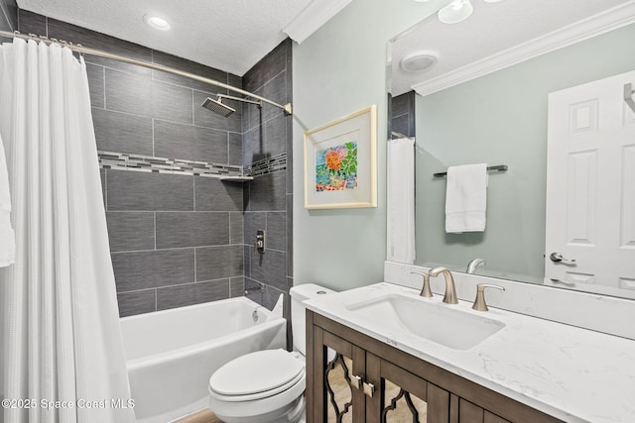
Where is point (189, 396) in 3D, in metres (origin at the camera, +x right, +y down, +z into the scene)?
(-0.71, 1.03, 1.55)

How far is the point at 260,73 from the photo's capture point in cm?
238

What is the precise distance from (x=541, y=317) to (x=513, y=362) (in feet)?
1.24

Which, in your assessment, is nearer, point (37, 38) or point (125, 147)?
point (37, 38)

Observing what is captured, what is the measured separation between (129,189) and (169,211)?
12.4 inches

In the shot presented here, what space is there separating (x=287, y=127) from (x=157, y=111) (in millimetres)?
1063

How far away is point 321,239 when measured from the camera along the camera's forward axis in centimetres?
180

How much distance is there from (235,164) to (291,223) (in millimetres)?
969

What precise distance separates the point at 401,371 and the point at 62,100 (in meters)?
1.57

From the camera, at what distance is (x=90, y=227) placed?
1.17 metres

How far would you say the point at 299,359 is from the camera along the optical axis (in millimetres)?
1660

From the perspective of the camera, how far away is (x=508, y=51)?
100 cm

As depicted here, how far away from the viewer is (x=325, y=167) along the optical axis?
1.74 meters

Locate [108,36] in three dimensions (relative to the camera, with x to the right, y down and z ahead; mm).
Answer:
(-1526, -1283, 2047)

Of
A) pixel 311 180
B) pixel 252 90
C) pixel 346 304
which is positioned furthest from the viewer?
pixel 252 90

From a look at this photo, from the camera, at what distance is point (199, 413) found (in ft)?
5.16

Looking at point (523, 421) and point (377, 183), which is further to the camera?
point (377, 183)

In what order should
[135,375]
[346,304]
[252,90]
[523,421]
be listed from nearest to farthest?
[523,421], [346,304], [135,375], [252,90]

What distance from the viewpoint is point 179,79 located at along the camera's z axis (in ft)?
7.53

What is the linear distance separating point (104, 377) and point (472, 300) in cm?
149

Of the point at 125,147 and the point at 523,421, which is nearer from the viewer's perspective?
the point at 523,421

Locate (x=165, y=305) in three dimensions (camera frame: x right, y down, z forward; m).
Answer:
(-1.22, 0.76, 2.25)

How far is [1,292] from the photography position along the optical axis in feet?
3.32
